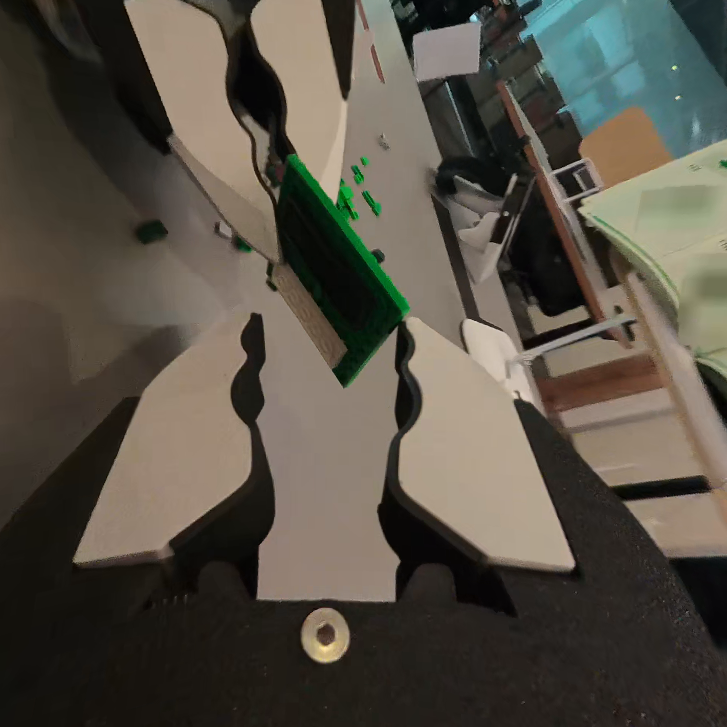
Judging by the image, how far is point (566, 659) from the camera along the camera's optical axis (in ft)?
0.17

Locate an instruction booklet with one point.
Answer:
(688, 204)

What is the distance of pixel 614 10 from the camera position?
395.3 centimetres

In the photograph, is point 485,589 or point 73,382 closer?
point 485,589

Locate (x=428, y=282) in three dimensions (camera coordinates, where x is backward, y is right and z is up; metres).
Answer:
(-0.438, 0.066, 0.088)

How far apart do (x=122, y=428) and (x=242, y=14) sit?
162 mm

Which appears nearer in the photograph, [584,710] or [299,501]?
[584,710]

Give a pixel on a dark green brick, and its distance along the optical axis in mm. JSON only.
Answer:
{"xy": [151, 231], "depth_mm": 180}

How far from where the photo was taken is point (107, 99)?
0.631ft

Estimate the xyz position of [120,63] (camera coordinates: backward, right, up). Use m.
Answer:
(-0.119, -0.076, 0.094)

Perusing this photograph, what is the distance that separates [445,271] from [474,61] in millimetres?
3156

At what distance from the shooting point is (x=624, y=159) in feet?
5.51

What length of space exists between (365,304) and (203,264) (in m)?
0.12

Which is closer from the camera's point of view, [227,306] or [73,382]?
[73,382]

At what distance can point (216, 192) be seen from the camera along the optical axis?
13.6cm

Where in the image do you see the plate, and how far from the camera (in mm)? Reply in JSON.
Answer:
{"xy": [370, 337], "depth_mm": 133}

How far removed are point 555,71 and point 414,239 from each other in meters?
5.10

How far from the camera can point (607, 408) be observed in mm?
3452

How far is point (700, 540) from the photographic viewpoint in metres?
3.11

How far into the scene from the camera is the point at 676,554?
315.2 cm
